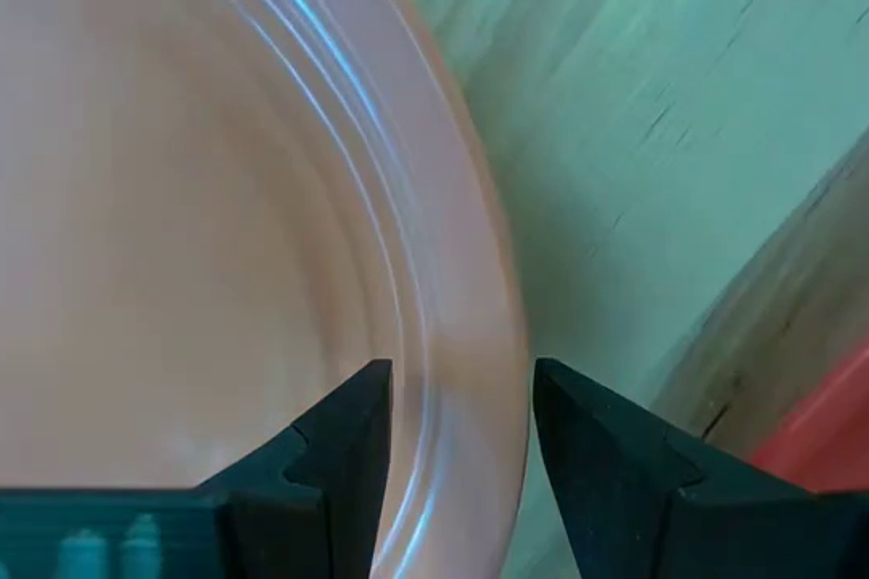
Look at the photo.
<question>Do you know how far the fingertips are from the plate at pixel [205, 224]?
a: 3.3 cm
b: 13.9 cm
c: 28.7 cm
d: 6.7 cm</question>
<answer>d</answer>
